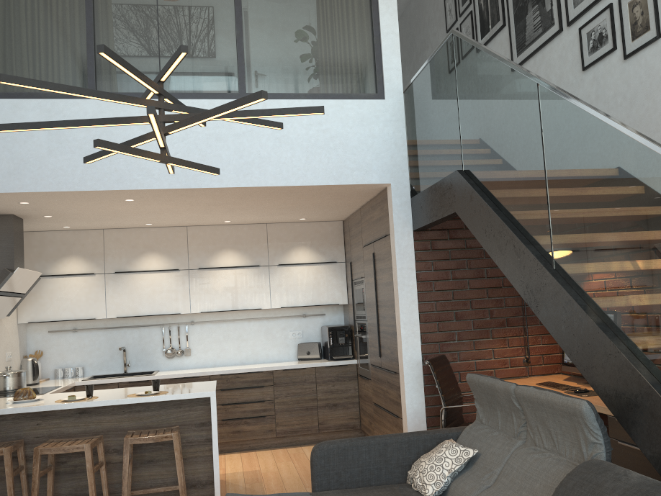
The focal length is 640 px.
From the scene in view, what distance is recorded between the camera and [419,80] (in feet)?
16.4

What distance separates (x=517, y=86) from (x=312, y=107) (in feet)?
5.01

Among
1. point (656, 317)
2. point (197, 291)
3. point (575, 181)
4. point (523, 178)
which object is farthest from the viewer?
point (197, 291)

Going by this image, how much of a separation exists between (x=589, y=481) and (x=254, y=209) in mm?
4341

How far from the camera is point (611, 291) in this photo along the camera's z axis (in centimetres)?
264

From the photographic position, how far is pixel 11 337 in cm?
635

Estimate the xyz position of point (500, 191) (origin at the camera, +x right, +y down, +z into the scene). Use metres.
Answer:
(0.98, -0.32, 3.65)

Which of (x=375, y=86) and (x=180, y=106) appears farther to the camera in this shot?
(x=375, y=86)

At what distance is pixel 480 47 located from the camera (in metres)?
3.83

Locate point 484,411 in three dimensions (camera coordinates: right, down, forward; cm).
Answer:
(89, 94, 363)

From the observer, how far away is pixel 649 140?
2377 mm

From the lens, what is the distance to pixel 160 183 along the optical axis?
4.89 meters

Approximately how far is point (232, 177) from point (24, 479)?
2687 mm

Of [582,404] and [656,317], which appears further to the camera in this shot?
[582,404]

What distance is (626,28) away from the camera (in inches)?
168

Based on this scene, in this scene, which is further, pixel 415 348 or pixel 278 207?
pixel 278 207

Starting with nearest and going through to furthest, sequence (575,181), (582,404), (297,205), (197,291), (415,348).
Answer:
(582,404)
(575,181)
(415,348)
(297,205)
(197,291)

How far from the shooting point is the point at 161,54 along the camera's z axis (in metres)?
5.05

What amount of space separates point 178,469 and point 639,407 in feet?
10.6

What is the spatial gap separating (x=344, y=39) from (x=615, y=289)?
347cm

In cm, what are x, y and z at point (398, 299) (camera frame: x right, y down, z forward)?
(55, 41, 512)

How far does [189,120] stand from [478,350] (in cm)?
363

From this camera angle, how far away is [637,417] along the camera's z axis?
7.99 feet
